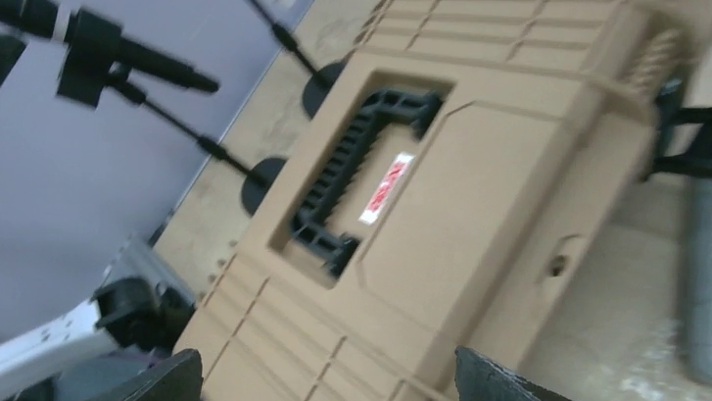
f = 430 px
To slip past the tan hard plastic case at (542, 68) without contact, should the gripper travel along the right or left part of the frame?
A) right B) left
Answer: B)
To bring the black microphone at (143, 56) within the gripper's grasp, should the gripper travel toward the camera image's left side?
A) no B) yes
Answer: B)
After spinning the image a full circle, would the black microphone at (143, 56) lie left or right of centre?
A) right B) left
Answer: B)
